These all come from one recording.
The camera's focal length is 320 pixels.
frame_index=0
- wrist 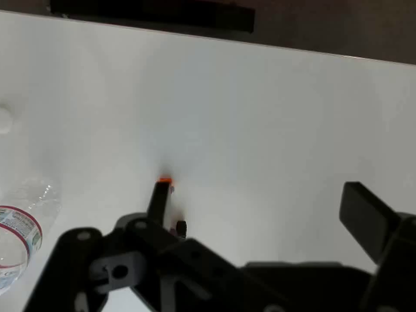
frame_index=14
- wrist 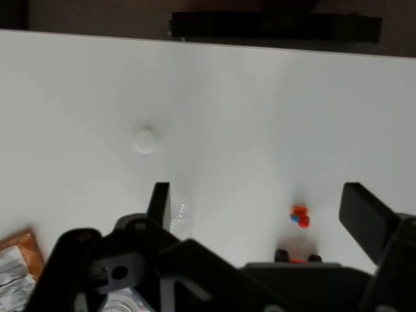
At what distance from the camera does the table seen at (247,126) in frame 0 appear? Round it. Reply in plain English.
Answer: About 17 inches from the camera.
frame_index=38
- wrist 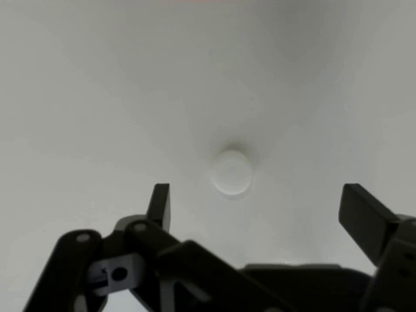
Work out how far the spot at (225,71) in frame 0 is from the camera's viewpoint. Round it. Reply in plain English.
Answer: Roughly 16 inches from the viewpoint.
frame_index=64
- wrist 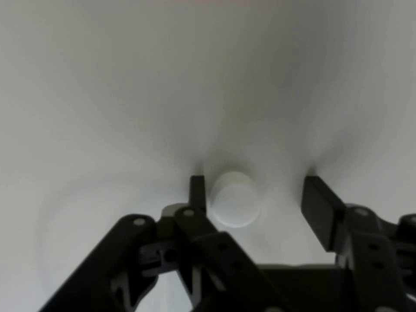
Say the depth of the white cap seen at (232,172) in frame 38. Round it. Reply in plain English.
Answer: 8 inches or so.
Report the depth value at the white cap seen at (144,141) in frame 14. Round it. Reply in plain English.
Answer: Depth: 15 inches.
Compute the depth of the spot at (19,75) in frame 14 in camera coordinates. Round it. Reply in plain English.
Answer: 15 inches, roughly.
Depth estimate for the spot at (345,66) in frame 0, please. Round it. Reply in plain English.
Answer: Depth: 17 inches.
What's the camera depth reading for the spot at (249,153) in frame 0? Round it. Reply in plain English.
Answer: Around 17 inches.
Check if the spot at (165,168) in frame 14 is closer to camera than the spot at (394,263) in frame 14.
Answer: No.
